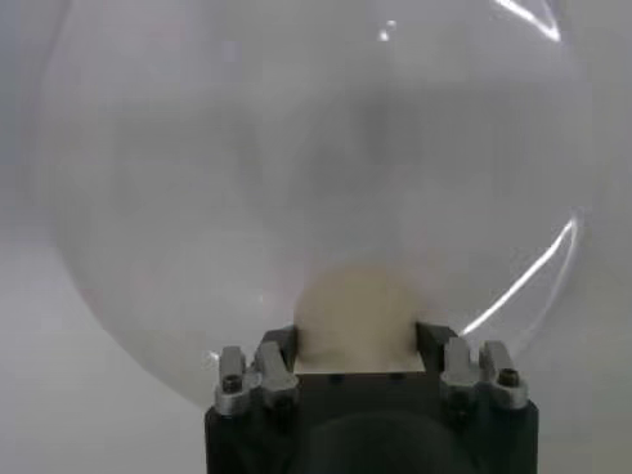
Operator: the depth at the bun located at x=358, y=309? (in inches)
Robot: The depth of the bun located at x=358, y=309 is 8.9 in.
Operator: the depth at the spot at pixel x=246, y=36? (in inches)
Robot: The depth of the spot at pixel x=246, y=36 is 10.0 in.
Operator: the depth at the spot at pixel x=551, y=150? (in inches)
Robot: The depth of the spot at pixel x=551, y=150 is 9.9 in.
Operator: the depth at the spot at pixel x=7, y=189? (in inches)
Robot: The depth of the spot at pixel x=7, y=189 is 10.4 in.
